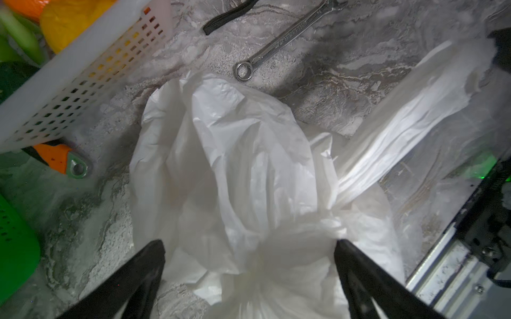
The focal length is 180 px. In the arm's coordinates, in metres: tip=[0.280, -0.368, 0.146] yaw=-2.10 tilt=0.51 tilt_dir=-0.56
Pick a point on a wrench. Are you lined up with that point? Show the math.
Wrench: pixel (309, 19)
Where the gripper would land: (247, 197)
Gap right in the picture ≈ 0.083 m
Gap up in the picture ≈ 0.218 m
Picture right, in the arm's axes = (cos(yaw), sin(yaw)) = (cos(-2.10), sin(-2.10)) = (-0.505, -0.863)
Picture up, in the arm's axes = (-sin(yaw), cos(yaw)) = (0.863, -0.505)
Move = gap right · picture right + gap up · picture up = 0.083 · (-0.505, -0.863) + 0.218 · (0.863, -0.505) = (0.146, -0.182) m
New position = tip + move = (0.280, -0.368) + (0.146, -0.182) = (0.426, -0.550) m
Distance to move = √(0.146² + (-0.182)²) = 0.233 m
Lined up (within 0.02 m)? 0.233 ≥ 0.02, so no
